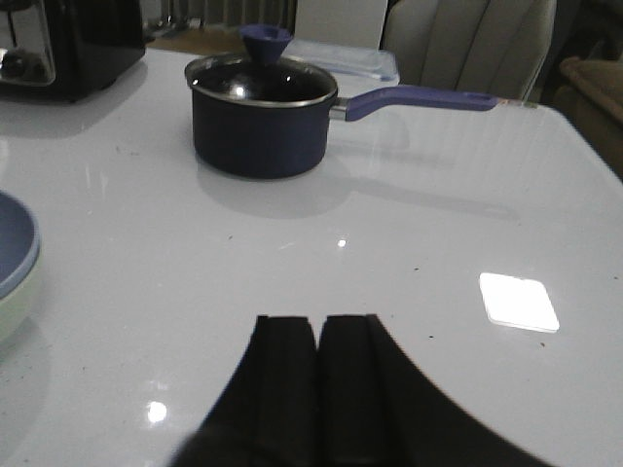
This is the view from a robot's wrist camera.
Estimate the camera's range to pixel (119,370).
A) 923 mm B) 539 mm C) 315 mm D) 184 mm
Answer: C
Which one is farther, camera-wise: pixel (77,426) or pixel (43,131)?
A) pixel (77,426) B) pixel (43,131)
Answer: B
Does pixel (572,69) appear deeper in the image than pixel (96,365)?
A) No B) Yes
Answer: B
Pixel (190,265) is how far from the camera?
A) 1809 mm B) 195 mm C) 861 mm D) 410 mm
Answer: D
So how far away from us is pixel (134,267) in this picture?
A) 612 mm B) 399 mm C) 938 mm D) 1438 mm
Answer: B
